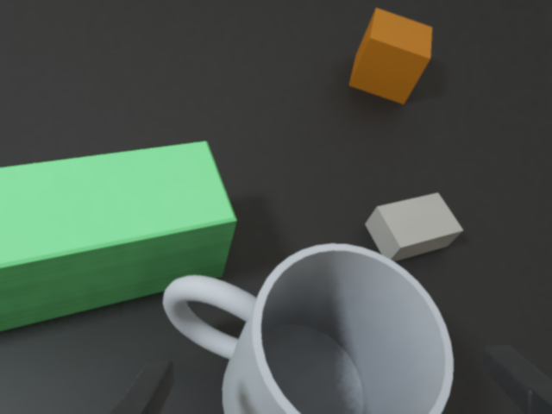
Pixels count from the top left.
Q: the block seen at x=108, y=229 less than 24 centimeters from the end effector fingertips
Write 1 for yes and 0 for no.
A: 1
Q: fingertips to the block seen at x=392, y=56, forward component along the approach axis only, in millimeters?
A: The block seen at x=392, y=56: 234 millimeters.
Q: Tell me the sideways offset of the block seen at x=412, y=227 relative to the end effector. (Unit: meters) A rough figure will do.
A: About 0.07 meters to the right.
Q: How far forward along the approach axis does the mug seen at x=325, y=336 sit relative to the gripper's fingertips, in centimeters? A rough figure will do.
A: Approx. 11 centimeters.
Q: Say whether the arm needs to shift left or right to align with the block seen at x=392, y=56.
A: Right, judging by the image.
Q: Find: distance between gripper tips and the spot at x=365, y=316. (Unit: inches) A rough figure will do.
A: The spot at x=365, y=316 is 3 inches away.
